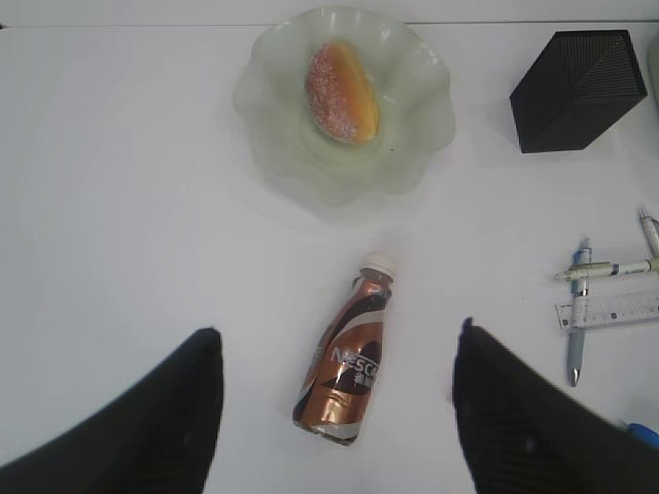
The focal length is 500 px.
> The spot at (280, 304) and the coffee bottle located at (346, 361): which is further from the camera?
spot at (280, 304)
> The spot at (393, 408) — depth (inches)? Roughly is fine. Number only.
18
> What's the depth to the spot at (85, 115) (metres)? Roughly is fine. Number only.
0.53
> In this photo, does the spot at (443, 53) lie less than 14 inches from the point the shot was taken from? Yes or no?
No.
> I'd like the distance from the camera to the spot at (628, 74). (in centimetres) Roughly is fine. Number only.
47
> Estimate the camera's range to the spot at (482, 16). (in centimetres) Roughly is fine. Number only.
60
